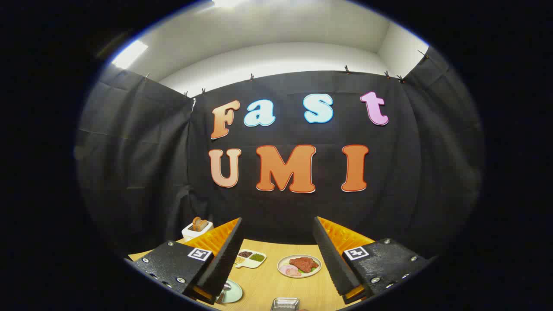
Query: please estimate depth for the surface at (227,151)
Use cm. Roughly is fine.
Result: It's roughly 89 cm from the lens.
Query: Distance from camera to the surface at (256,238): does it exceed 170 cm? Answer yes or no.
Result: No.
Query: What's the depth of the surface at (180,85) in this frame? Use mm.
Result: It's 1136 mm away.
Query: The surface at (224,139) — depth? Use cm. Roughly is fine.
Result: The depth is 90 cm.
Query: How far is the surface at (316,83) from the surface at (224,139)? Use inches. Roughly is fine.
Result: roughly 30 in
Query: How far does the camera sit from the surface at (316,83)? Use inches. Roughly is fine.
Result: About 30 in from the camera.
